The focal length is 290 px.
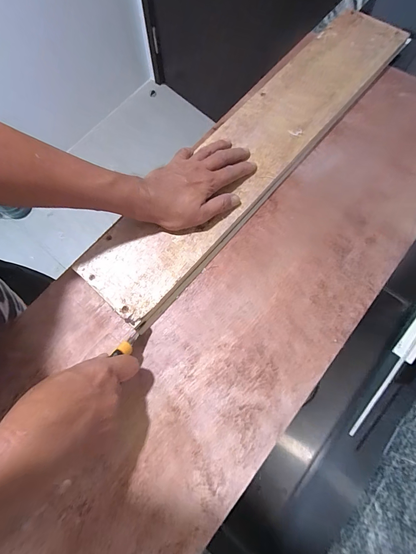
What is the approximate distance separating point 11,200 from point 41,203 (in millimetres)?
31

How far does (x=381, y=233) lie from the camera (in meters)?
0.412

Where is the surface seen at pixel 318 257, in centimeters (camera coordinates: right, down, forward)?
(14.2, -2.9, 40.2)

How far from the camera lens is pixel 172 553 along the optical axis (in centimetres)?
30.7

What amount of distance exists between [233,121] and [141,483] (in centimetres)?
48.6

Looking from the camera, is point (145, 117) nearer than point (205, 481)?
No

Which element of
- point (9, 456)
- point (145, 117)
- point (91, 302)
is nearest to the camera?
point (9, 456)

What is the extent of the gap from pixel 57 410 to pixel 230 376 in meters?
0.190

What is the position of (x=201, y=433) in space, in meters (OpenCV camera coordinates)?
(-0.011, 0.169, 0.336)

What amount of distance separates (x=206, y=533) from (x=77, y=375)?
0.207 meters

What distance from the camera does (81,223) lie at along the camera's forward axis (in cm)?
134.6

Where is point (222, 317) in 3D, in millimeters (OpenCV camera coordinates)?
(15, 47, 376)

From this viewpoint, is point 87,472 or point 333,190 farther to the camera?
point 333,190

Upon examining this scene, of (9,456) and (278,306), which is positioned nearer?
(9,456)

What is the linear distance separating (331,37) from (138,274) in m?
0.514

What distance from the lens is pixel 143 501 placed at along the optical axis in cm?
31.6

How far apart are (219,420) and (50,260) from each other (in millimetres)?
1320

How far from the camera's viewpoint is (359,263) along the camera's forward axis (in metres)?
0.400

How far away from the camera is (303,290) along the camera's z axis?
38.7 centimetres

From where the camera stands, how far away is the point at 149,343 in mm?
363

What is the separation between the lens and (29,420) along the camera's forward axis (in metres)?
0.223

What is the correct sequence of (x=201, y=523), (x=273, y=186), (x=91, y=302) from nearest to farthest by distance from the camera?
(x=201, y=523) < (x=91, y=302) < (x=273, y=186)

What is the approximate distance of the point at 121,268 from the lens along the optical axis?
37.0 centimetres
